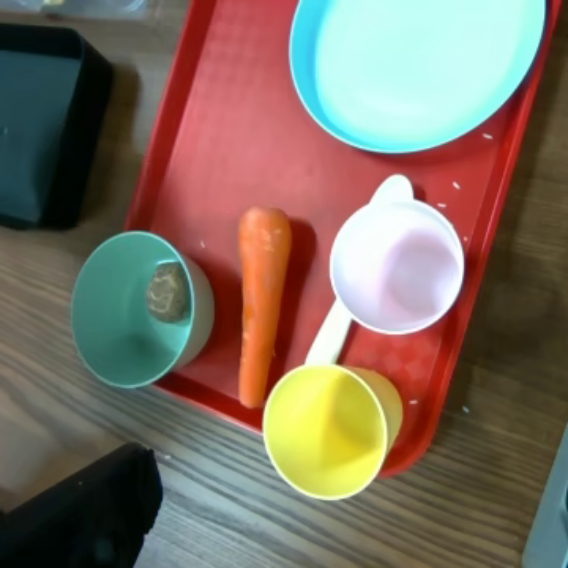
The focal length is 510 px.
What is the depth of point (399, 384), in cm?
36.2
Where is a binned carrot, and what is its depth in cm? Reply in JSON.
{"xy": [265, 234], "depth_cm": 36.5}
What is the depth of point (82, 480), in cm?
7.5
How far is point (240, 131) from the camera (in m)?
0.425
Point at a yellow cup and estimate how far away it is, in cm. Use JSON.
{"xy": [333, 407], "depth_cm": 35.6}
